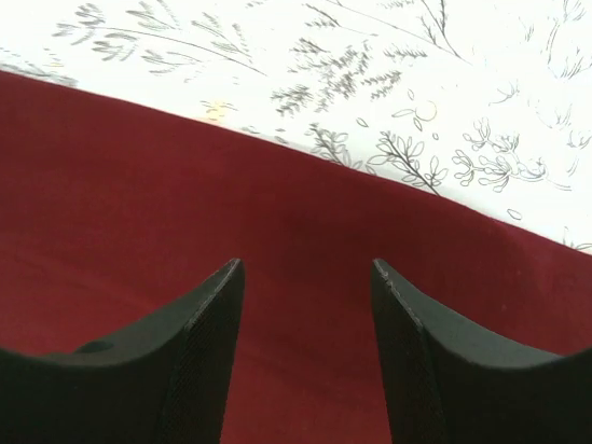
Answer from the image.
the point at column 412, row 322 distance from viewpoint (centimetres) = 8.9
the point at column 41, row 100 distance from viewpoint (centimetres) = 21.6
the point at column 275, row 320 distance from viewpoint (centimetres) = 20.7
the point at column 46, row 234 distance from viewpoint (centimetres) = 22.4
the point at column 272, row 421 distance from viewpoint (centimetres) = 21.9
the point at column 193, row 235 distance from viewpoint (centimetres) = 20.9
